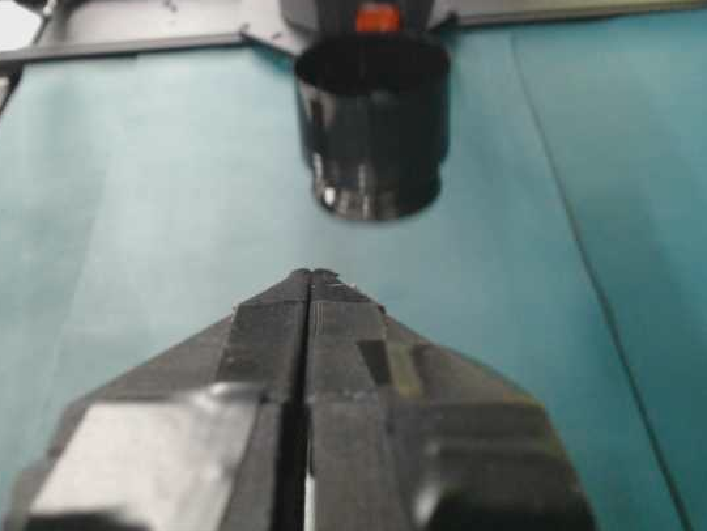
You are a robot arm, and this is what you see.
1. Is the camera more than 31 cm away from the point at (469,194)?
Yes.
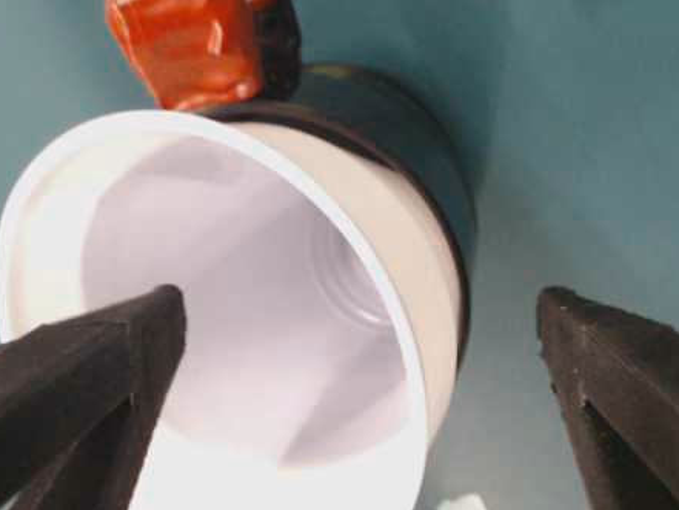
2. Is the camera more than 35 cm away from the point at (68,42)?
No.
